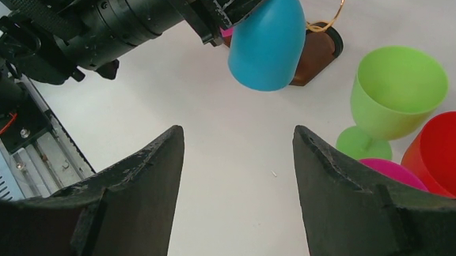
Which side of the image, left or right, is farther from the green cup at 401,84?
left
If you covered the half of the photo that doesn't show the red cup at 449,155, which half would stay visible, right or left?
right
